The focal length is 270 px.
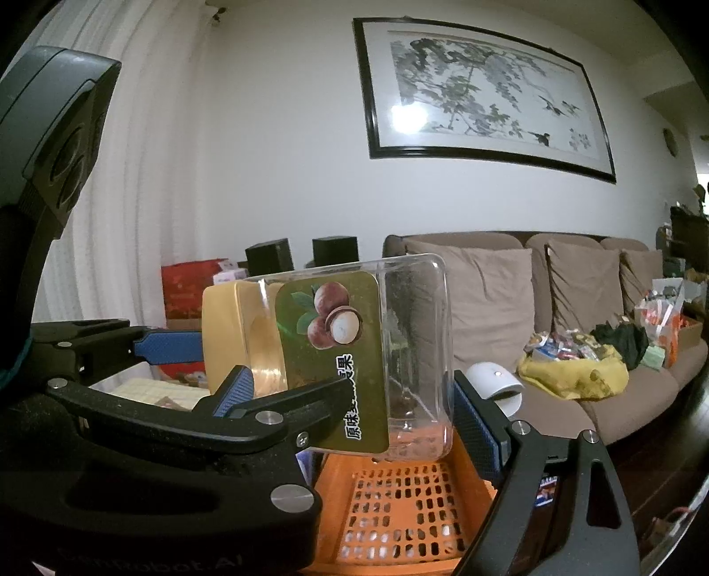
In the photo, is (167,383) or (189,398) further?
(167,383)

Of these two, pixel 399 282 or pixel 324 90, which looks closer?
pixel 399 282

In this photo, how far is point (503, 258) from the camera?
0.972 m

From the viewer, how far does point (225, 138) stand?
1.149 m

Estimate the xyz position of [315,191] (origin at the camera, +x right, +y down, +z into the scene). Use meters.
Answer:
(-0.151, -0.476, 1.205)

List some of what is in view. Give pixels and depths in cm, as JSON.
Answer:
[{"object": "basket", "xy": [399, 510], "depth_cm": 31.5}]

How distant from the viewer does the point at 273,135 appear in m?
1.149

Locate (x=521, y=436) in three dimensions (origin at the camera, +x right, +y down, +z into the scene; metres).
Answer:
(0.053, 0.043, 0.062)

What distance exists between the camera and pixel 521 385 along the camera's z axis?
617 millimetres

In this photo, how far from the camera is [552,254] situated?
3.134ft

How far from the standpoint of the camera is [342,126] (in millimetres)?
1133

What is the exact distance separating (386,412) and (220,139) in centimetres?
151.0

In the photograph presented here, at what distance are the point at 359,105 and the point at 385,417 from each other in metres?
1.396

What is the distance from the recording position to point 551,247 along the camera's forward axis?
3.153ft

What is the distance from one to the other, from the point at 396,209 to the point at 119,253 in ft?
3.749

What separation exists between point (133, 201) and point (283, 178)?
70.5cm

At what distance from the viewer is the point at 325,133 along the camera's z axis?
1144 millimetres

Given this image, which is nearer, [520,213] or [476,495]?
[476,495]
